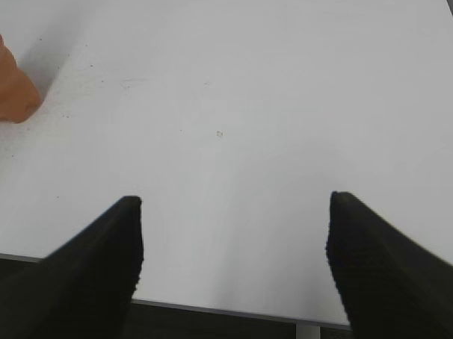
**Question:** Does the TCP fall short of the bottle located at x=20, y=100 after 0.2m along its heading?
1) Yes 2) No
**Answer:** 1

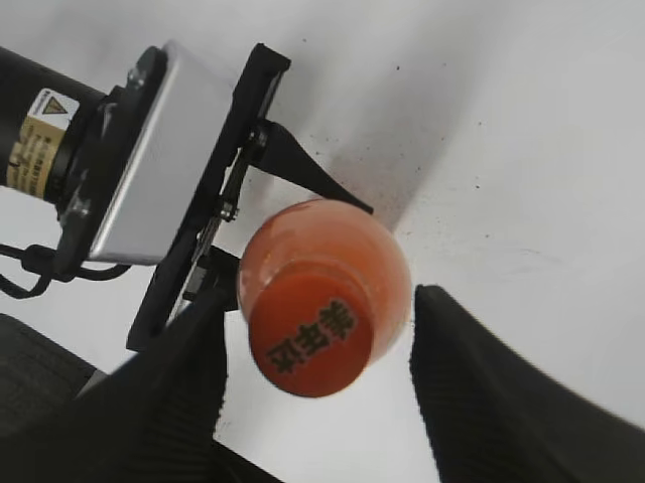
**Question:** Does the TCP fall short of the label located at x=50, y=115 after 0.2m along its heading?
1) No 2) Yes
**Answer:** 1

